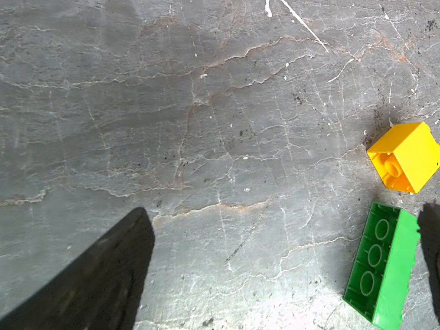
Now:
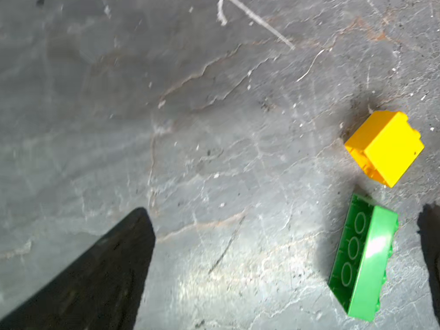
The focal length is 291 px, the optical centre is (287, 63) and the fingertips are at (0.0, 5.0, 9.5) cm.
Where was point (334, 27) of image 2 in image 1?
[364, 41]
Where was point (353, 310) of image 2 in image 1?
[376, 320]
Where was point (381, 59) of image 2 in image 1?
[402, 78]
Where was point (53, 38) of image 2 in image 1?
out of view
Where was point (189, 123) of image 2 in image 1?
[226, 99]
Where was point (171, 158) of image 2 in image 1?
[204, 130]
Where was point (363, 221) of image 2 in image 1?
[387, 227]
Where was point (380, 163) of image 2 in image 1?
[407, 166]
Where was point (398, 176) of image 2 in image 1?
[421, 184]
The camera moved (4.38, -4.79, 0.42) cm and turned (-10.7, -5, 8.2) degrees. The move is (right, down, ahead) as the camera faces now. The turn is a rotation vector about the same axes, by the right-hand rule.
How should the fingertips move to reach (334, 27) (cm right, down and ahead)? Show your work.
Match in image 1: (364, 41)
Lens distortion: small
Without the rotation = (364, 41) rotated by (10.7, 5, -8.2) degrees = (387, -30)
Disparity in y = -30 - 27 = -57 px
Pixels from centre = -30 - 63 = -93 px
Depth = (focal length * move down - pixels from centre * move ahead) / disparity = (291 * (-4.79) - (-93) * 0.42) / (-57) = (-1393.89 - (-39.06)) / (-57) = -1354.83 / (-57) = 23.8 cm
Right of the camera ~ 3.9 cm
Down from the camera ~ -2.7 cm
Offset = (right, down, depth) - fingertips = (3.9, -2.7, 23.8) - (0.0, 5.0, 9.5) = (3.9, -7.7, 14.3) cm
Between the fingers? no
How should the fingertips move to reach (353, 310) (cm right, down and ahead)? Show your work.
Match in image 1: (376, 320)
Lens distortion: small
Without the rotation = (376, 320) rotated by (10.7, 5, -8.2) degrees = (420, 228)
Disparity in y = 228 - 310 = -82 px
Pixels from centre = 228 - 63 = 165 px
Depth = (focal length * move down - pixels from centre * move ahead) / disparity = (291 * (-4.79) - 165 * 0.42) / (-82) = (-1393.89 - 69.3) / (-82) = -1463.19 / (-82) = 17.8 cm
Right of the camera ~ 4.0 cm
Down from the camera ~ 14.2 cm
Offset = (right, down, depth) - fingertips = (4.0, 14.2, 17.8) - (0.0, 5.0, 9.5) = (4.0, 9.2, 8.3) cm
Between the fingers? no
